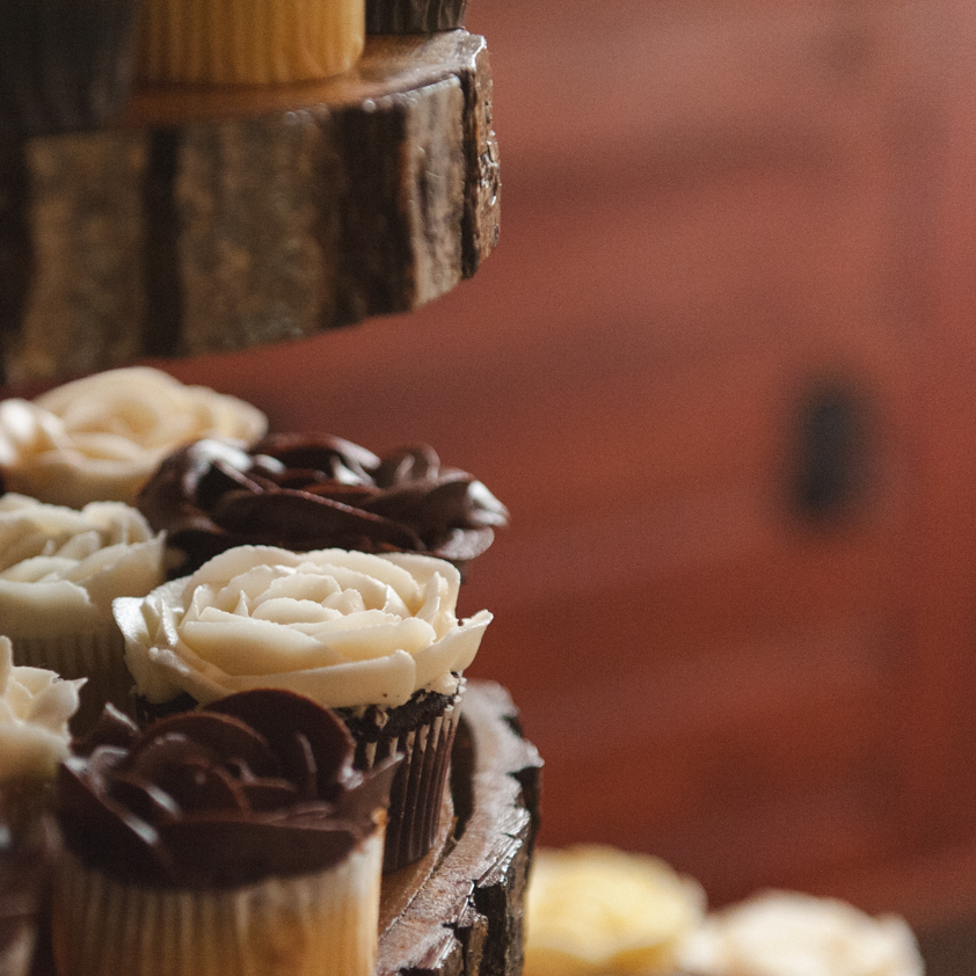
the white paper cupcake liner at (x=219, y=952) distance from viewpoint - 53.0 cm
